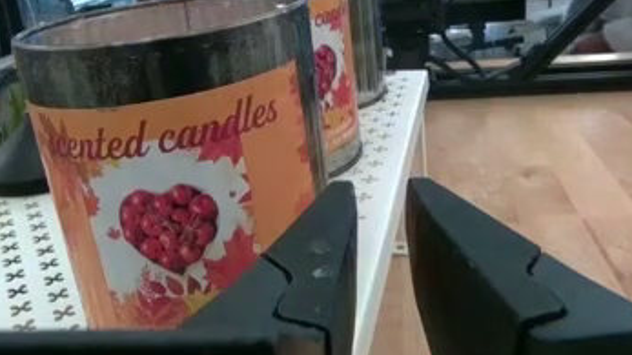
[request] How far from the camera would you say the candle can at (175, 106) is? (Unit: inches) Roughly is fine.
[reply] 5 inches
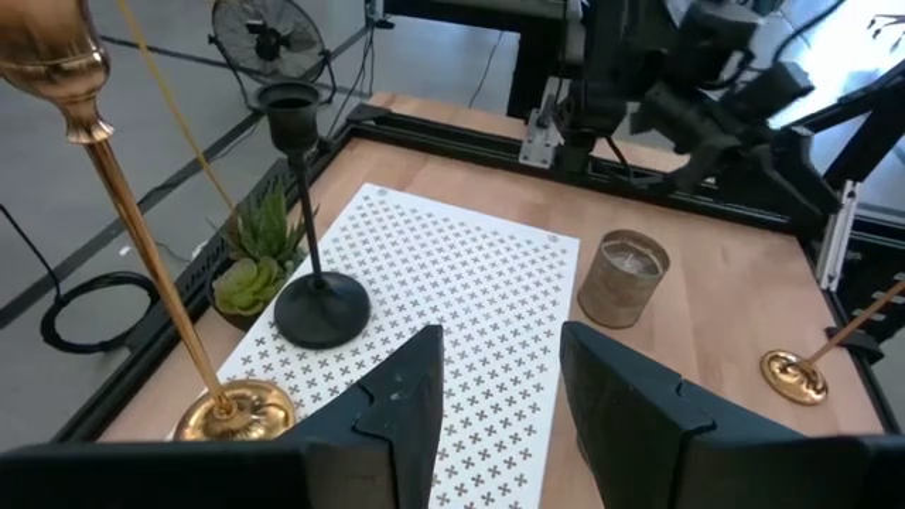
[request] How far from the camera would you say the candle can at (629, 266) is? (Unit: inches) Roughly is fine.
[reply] 20 inches
